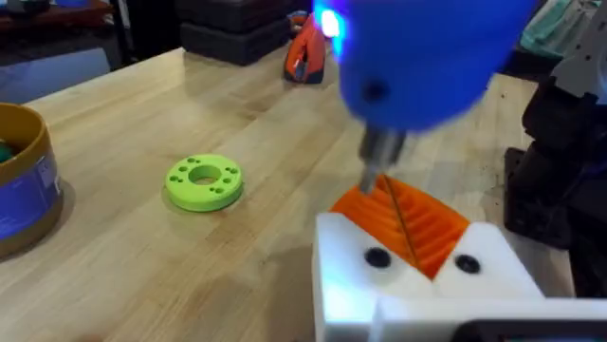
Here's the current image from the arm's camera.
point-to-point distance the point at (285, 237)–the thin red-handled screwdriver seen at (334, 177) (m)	Not visible
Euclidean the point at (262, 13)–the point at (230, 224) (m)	0.535
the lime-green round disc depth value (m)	0.429
